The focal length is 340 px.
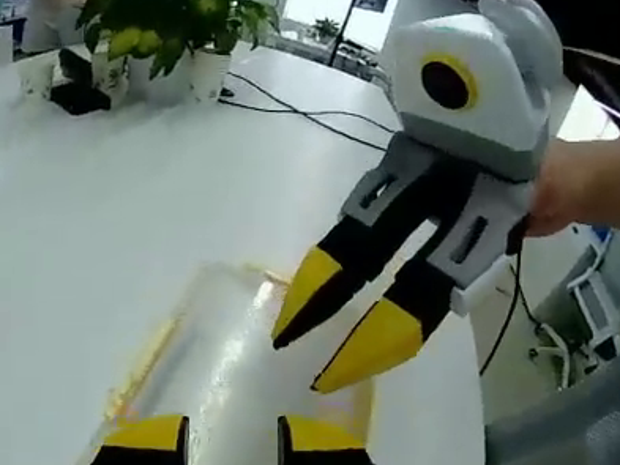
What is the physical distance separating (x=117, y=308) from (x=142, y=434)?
16.3 cm

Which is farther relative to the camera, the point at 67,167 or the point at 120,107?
the point at 120,107

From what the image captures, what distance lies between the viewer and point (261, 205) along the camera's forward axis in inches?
15.03

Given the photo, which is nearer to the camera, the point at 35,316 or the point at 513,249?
the point at 513,249

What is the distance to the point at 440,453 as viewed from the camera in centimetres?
21.9

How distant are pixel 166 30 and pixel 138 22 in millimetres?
49

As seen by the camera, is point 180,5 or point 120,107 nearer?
point 180,5

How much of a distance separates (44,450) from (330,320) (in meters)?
0.24

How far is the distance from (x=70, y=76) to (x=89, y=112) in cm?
20.1

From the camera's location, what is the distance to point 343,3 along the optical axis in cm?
425.5

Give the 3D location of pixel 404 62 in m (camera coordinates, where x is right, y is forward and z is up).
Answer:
(0.046, 0.133, 0.076)

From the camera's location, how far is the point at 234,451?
17.0cm

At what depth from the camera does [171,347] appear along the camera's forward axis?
0.21 metres

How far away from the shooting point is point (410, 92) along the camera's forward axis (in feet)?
0.46

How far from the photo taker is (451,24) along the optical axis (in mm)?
113

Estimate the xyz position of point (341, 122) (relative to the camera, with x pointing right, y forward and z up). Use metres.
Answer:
(0.085, 0.786, 0.268)

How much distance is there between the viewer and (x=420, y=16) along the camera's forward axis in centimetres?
440.3

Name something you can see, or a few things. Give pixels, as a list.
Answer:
- clear container [234, 409]
